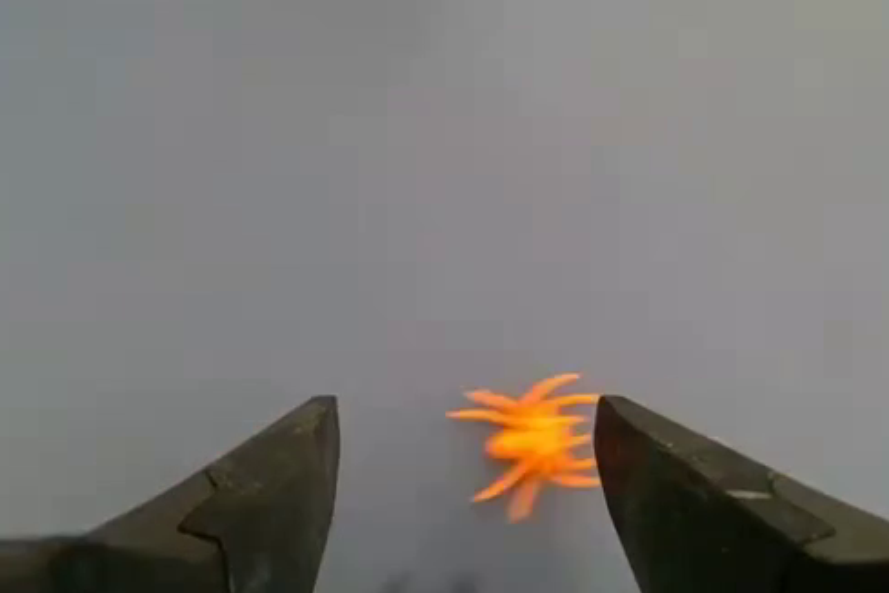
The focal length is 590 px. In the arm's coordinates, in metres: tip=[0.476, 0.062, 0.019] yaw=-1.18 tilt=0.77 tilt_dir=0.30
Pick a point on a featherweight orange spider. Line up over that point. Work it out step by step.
Featherweight orange spider: at (535, 439)
Where the gripper would land: (453, 447)
Gap right in the image ≈ 0.019 m
Gap up in the image ≈ 0.002 m
Image right, in the arm's axes = (cos(yaw), sin(yaw)) = (cos(-1.18), sin(-1.18)) = (0.381, -0.925)
Image up, in the arm's axes = (-sin(yaw), cos(yaw)) = (0.925, 0.381)
Move = gap right × image right + gap up × image up = 0.019 × (0.381, -0.925) + 0.002 × (0.925, 0.381) = (0.009, -0.017) m
Goal = tip + move = (0.476, 0.062) + (0.009, -0.017) = (0.485, 0.045) m
Distance to move = √(0.009² + (-0.017)²) = 0.019 m
Lined up before the move (within 0.02 m)? 0.019 < 0.02, so yes
